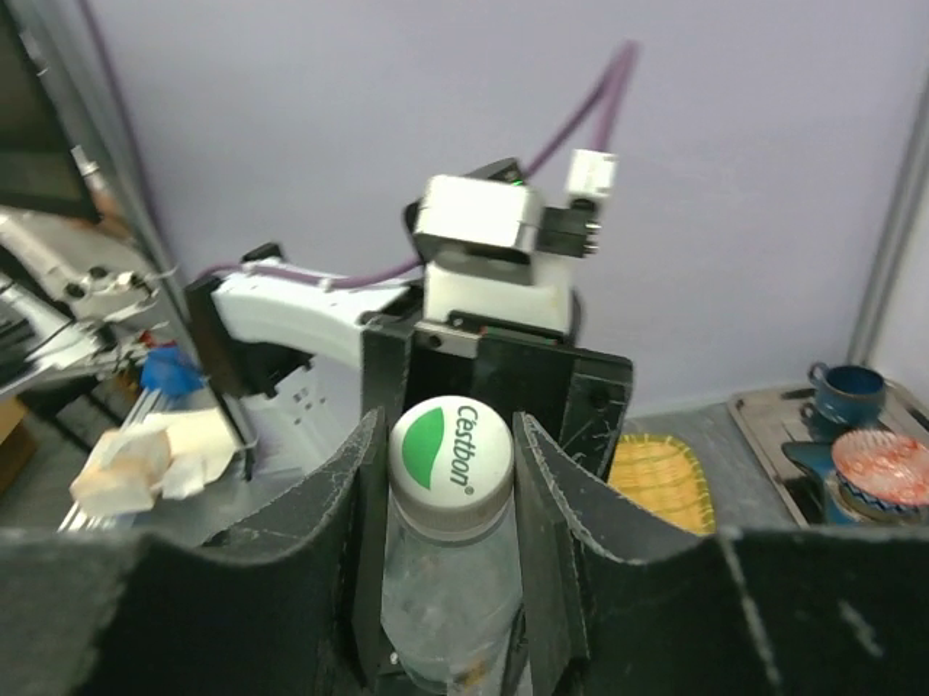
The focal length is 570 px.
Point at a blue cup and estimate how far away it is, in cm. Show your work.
Pixel: (849, 390)
Opposite edges: (845, 425), (848, 364)
Span in the image = √((848 − 845)² + (425 − 364)²) = 61 px
Real span ≈ 9.1 cm
Distance from the camera = focal length × real span / span in the image = 570 × 9.1 / 61 = 85.0 cm
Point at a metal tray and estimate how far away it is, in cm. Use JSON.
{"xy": [765, 413], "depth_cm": 85.8}
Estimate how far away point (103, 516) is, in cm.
86.0
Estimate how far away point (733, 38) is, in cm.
66.5
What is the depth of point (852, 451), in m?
0.70
